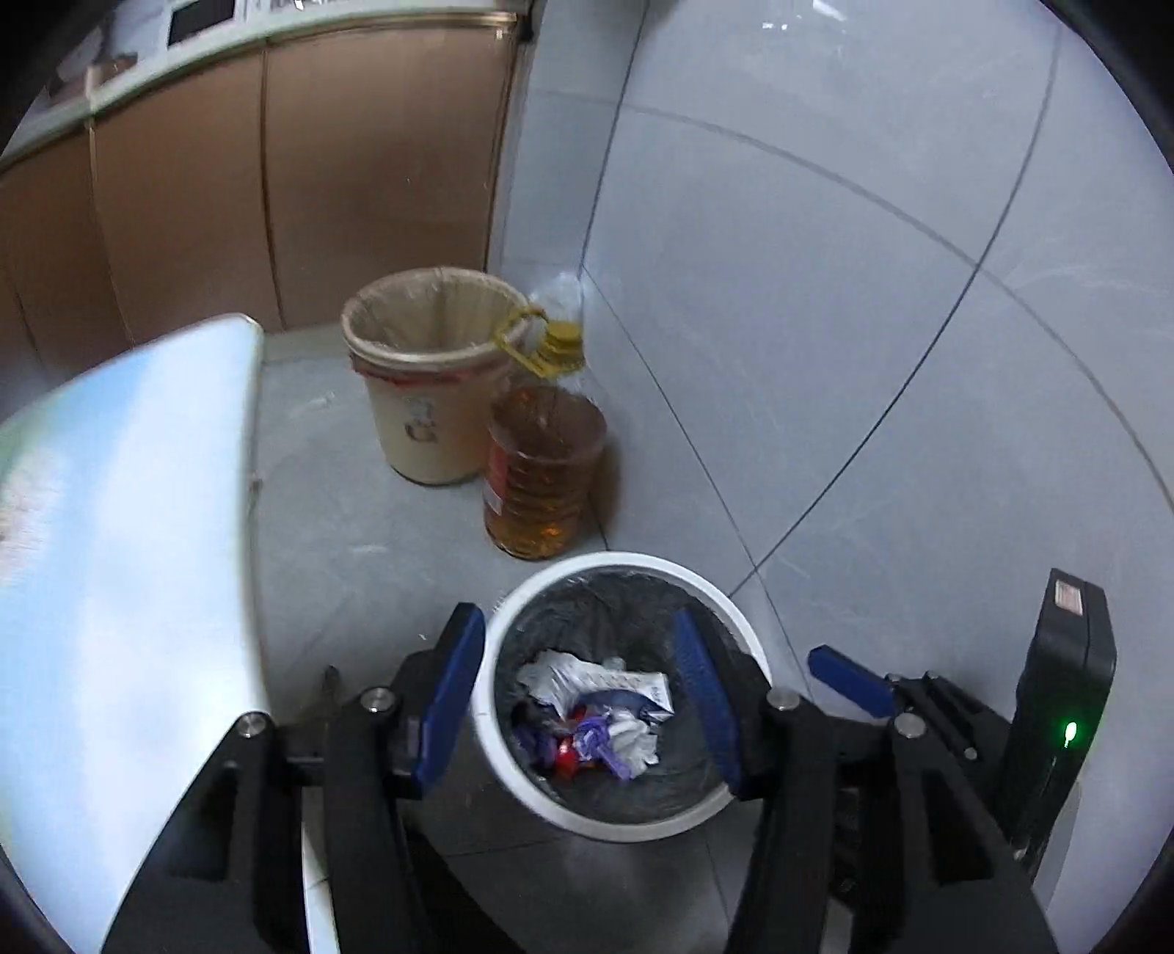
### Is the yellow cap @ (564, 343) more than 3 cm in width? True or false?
true

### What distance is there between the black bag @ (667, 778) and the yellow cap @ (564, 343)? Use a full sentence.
As the crow flies, the black bag @ (667, 778) to the yellow cap @ (564, 343) is 46.2 cm.

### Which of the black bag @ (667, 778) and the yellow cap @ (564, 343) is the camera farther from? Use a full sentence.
Of the two, the black bag @ (667, 778) and the yellow cap @ (564, 343), the farther is the yellow cap.

